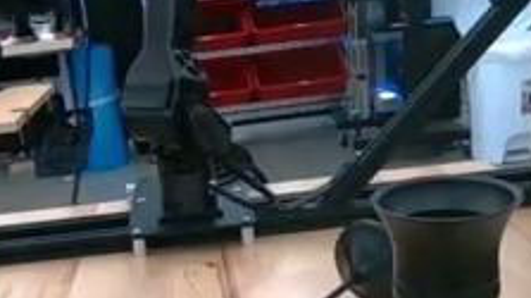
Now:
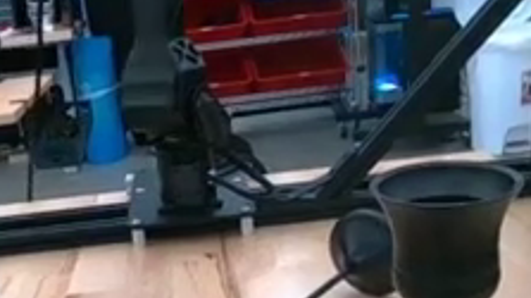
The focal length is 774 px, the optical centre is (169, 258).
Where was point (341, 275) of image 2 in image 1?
[345, 285]
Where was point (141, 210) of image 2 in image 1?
[142, 220]
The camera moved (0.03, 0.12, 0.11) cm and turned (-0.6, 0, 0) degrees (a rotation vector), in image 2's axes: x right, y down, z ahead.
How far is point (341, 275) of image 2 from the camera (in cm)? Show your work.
Same point in image 1: (345, 285)
Lens distortion: small
With the camera's turn undone = (345, 285) rotated by (0.6, 0, 0) degrees = (345, 277)
Disparity in x = 345 − 341 = 4 px, too small to triangulate
Depth by eye ≈ 56.5 cm
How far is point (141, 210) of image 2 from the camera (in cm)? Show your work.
Same point in image 1: (142, 220)
Lens distortion: small
With the camera's turn undone = (142, 220) rotated by (0.6, 0, 0) degrees = (142, 212)
Disparity in y = 212 − 210 = 2 px, too small to triangulate
Depth by eye ≈ 76.9 cm
